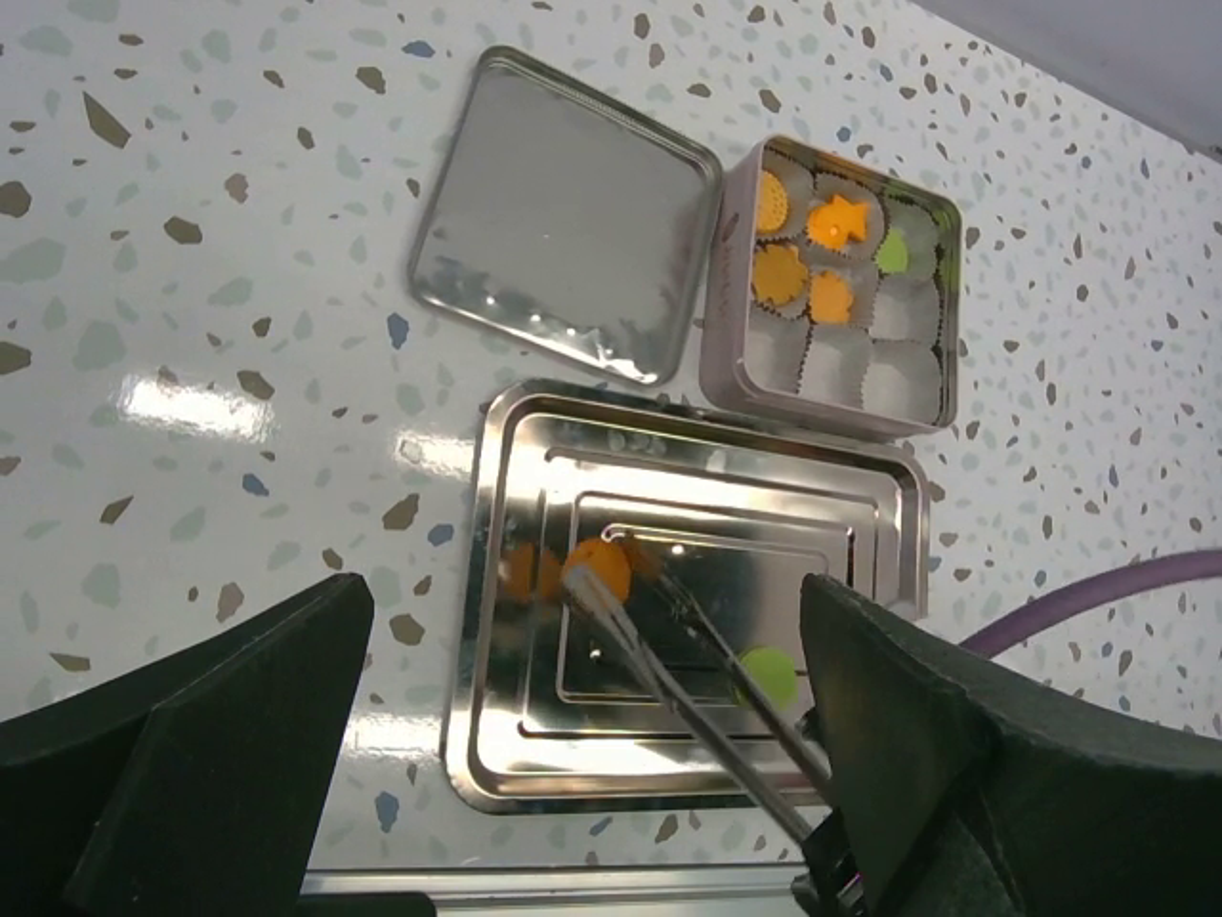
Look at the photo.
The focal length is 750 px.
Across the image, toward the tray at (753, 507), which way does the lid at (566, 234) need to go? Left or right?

right

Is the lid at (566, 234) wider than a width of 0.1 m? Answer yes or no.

yes

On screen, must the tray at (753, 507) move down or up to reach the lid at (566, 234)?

up

